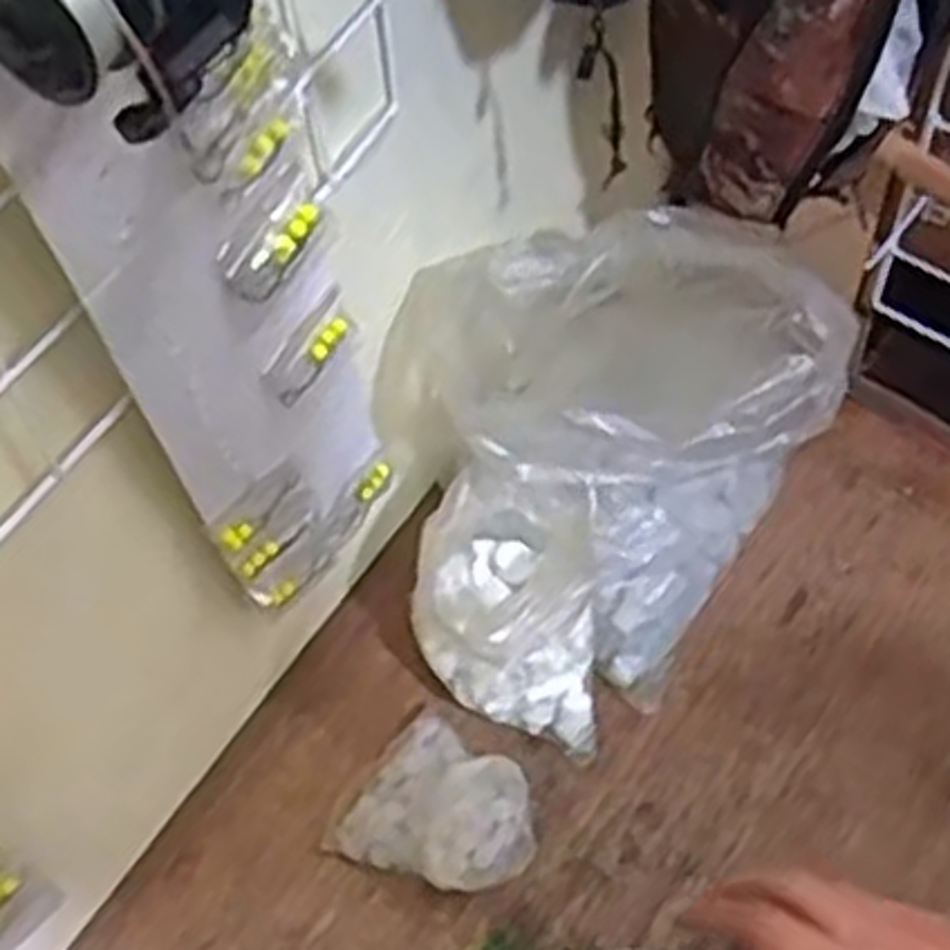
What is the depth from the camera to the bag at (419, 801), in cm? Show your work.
Edge pixels: (373, 772), (527, 866)
Actual span across the view ≈ 9.5 cm
Apparent span = √((527 − 373)² + (866 − 772)²) = 180 px
Focal length ≈ 1410 px
Distance from the camera = focal length × actual span ÷ apparent span = 1410 × 9.5 ÷ 180 = 74.4 cm
